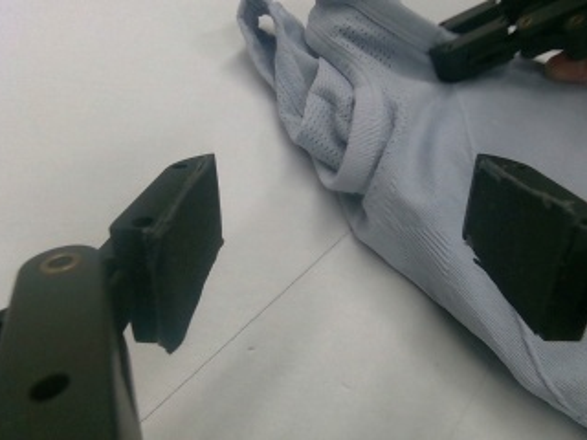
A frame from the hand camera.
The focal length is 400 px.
Input: In three-dimensional space, how far apart are the surface at (556, 329) and the surface at (547, 24)? Tell me briefly.
Output: Going straight from the surface at (556, 329) to the surface at (547, 24) covers 0.163 m.
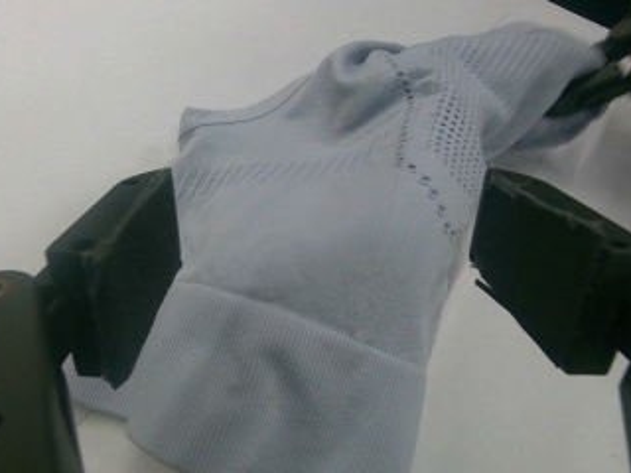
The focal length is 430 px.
Input: In three-dimensional space, how far apart are the surface at (119, 261) and the surface at (448, 50)? Tell me briefly.
Output: Going straight from the surface at (119, 261) to the surface at (448, 50) covers 0.188 m.
